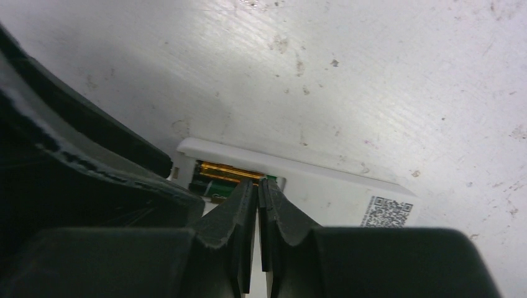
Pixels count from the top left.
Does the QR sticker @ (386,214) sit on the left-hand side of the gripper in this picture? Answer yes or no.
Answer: no
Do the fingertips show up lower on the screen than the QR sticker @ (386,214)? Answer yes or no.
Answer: no
